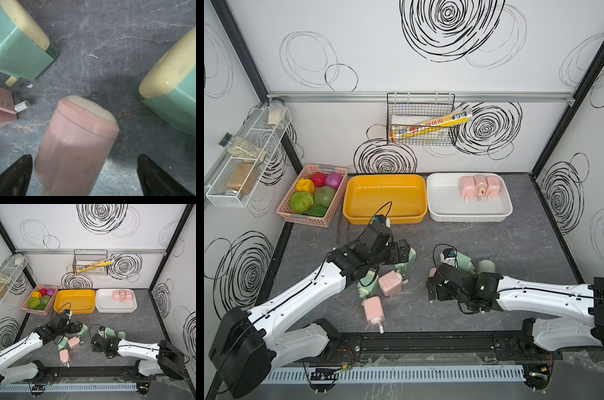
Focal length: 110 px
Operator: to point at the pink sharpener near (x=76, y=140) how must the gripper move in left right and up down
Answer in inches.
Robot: Left by 0.2 inches; up by 1.2 inches.
